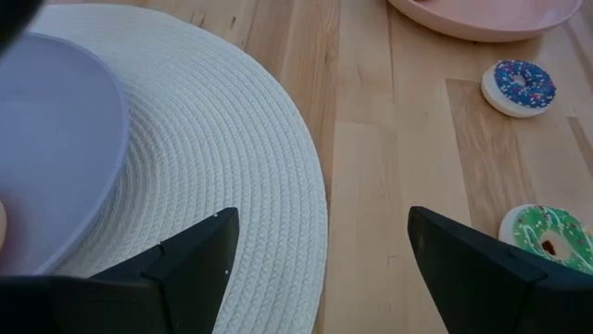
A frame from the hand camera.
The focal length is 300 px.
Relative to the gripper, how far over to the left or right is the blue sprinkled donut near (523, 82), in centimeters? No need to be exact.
right by 15 cm
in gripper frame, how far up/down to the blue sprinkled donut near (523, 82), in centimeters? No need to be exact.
up by 4 cm
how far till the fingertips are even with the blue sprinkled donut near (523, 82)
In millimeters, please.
129 mm
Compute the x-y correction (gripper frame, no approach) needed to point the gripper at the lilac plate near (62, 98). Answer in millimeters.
left by 168 mm, then up by 32 mm
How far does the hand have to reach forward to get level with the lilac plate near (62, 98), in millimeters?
105 mm
